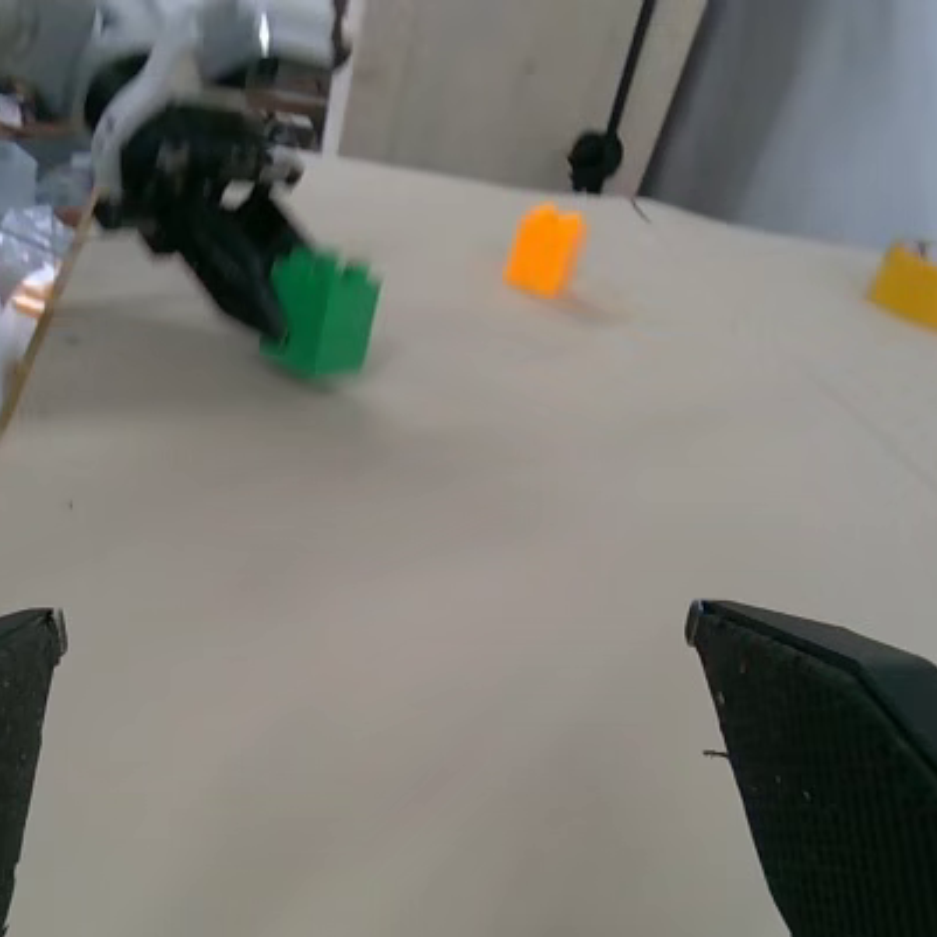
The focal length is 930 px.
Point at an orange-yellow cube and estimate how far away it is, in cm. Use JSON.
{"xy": [547, 246], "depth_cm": 52.7}
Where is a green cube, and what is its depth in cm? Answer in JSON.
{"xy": [330, 297], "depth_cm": 35.2}
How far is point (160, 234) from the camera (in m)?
0.378
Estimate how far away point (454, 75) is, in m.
1.032
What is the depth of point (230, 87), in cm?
36.2
